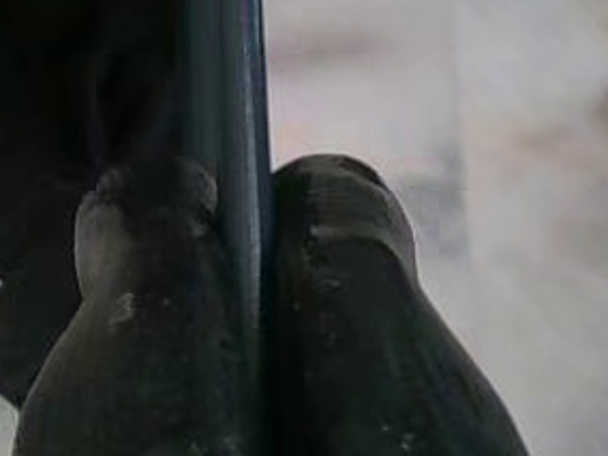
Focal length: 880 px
1. Which lies at a shorter distance from the camera: the surface at (529, 65) or the surface at (46, 392)? Reply in plain English.
When the surface at (529, 65) and the surface at (46, 392) are compared by distance to the camera, the closer is the surface at (46, 392).
2. Which lies at a shorter distance from the camera: the surface at (469, 150) or the surface at (174, 249)? Reply in plain English.
When the surface at (469, 150) and the surface at (174, 249) are compared by distance to the camera, the closer is the surface at (174, 249).
3. what depth is the surface at (570, 418) at
Reply in plain English.
The range from the camera to the surface at (570, 418) is 90.6 centimetres.
4. Depth to the surface at (375, 43), please. Reply in plain English.
The surface at (375, 43) appears at a camera distance of 98.0 centimetres.
5. Judging from the image, how far is the surface at (525, 103) from the surface at (46, 392)? Reply in plain English.
The distance of the surface at (525, 103) from the surface at (46, 392) is about 98.1 centimetres.
6. What's the camera depth reading for the surface at (525, 103)? Reply in plain English.
The surface at (525, 103) is at a depth of 100.0 centimetres.
7. need distance the surface at (174, 249) to the surface at (570, 418)
Reply in plain English.
Taking depth into account, the surface at (174, 249) and the surface at (570, 418) are 89.4 centimetres apart.
